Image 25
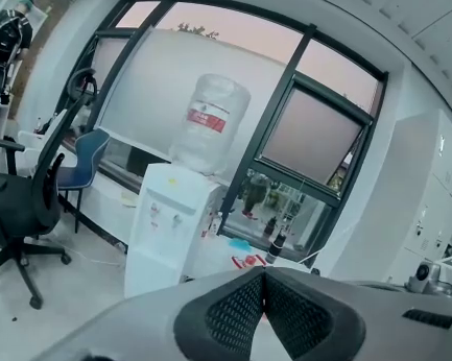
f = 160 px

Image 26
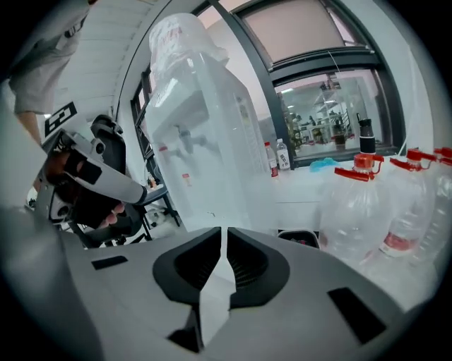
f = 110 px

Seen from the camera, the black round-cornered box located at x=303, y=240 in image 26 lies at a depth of 1.3 feet.
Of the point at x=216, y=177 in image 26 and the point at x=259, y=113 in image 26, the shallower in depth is the point at x=216, y=177 in image 26.
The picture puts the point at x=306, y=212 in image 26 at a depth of 1.5 feet.
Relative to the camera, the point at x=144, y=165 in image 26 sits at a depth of 4.4 feet.
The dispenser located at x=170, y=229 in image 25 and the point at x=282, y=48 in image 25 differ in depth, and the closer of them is the dispenser located at x=170, y=229 in image 25.
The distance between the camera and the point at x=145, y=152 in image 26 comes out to 6.9 feet.
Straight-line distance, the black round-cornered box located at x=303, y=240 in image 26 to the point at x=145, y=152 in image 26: 9.4 feet.
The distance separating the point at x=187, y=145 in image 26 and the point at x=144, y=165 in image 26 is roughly 5.2 feet.
